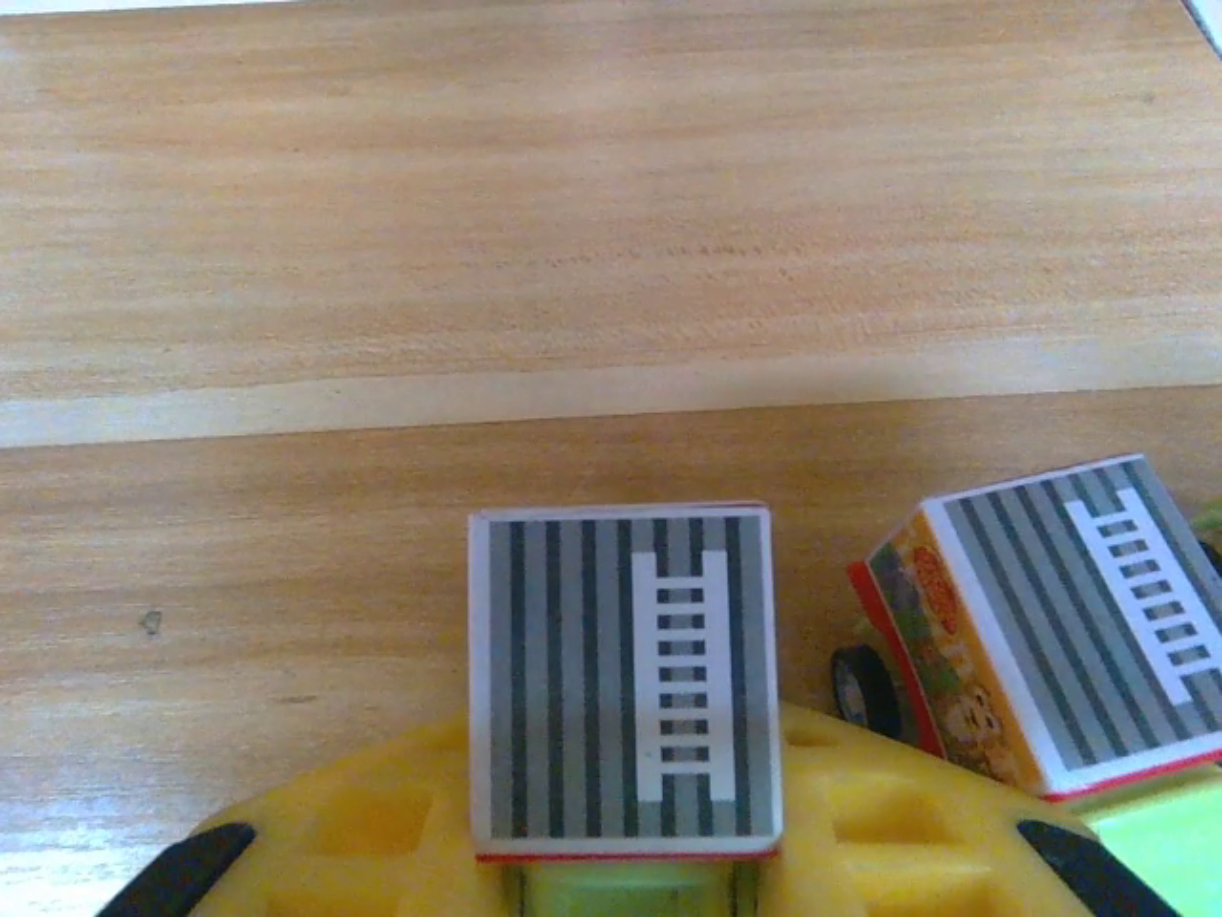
The stripe-topped block toy @ (625, 740) appears at a camera distance of 0.06 metres.
